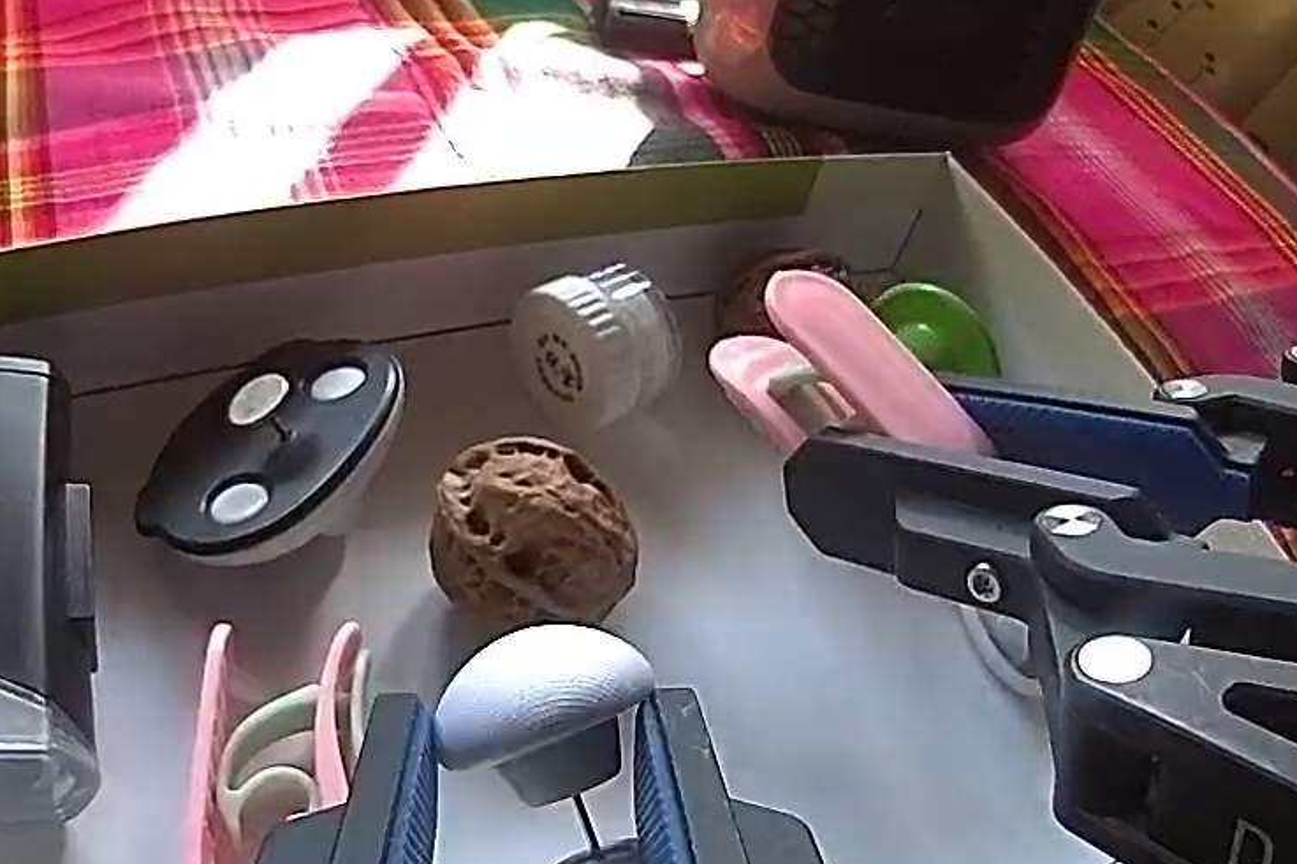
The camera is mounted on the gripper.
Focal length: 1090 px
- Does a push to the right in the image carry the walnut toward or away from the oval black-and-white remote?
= away from
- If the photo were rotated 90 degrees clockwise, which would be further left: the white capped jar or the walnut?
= the walnut
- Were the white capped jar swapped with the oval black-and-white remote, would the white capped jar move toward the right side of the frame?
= no
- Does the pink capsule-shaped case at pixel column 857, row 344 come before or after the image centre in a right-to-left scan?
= before
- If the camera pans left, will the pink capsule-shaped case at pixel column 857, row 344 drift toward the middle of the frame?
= no
